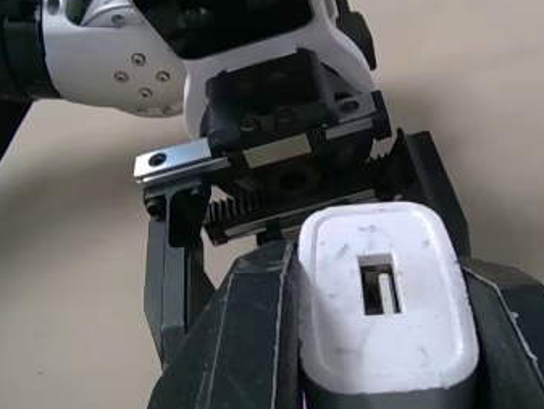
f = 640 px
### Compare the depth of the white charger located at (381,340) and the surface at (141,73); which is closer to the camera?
the white charger located at (381,340)

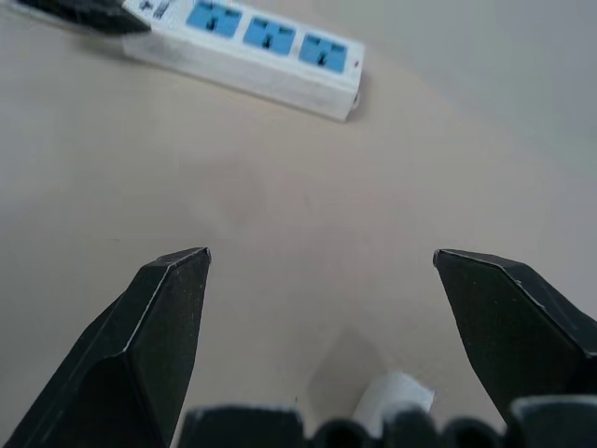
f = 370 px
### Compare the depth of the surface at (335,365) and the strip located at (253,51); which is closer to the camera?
the surface at (335,365)

